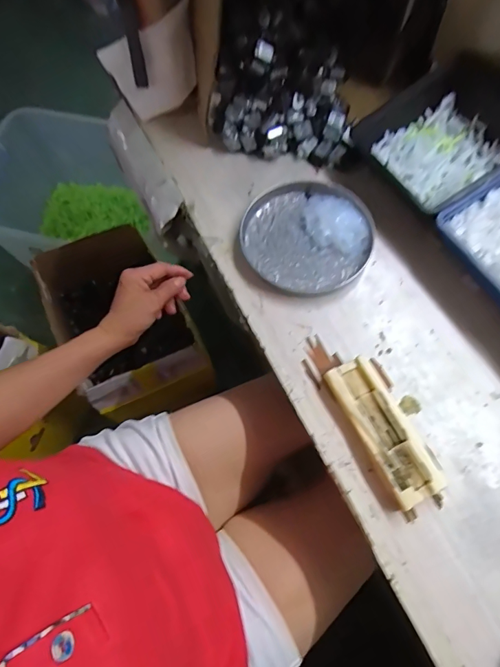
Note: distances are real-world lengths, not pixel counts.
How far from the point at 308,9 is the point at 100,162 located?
927 mm

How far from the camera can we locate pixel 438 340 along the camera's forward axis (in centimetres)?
42.6

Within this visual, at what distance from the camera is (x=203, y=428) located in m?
0.49

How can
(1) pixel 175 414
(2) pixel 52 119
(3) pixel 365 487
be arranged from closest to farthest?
(3) pixel 365 487 < (1) pixel 175 414 < (2) pixel 52 119

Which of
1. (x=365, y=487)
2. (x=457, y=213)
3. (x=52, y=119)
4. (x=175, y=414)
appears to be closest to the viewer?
(x=365, y=487)

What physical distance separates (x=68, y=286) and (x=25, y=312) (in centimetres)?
62.6

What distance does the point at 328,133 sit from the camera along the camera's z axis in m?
0.53

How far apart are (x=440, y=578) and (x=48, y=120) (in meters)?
1.30

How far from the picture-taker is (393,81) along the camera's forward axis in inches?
21.95

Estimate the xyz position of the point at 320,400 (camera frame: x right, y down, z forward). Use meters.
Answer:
(0.070, 0.067, 0.409)

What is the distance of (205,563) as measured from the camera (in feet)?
1.34

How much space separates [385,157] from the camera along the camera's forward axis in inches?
19.49

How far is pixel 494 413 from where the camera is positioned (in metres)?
0.40

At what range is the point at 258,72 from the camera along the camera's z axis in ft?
1.74

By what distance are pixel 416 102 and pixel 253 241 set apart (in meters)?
0.26

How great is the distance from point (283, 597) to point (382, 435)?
222 mm

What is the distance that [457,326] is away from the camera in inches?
17.14

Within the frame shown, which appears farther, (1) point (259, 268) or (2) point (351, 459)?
(1) point (259, 268)

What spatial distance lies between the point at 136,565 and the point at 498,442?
339 millimetres

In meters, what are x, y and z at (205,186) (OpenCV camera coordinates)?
(-0.055, -0.183, 0.524)

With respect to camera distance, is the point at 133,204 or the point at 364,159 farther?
the point at 133,204

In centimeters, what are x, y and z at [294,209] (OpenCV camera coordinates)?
(5.4, -14.8, 49.8)

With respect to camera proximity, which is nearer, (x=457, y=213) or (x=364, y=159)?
(x=457, y=213)
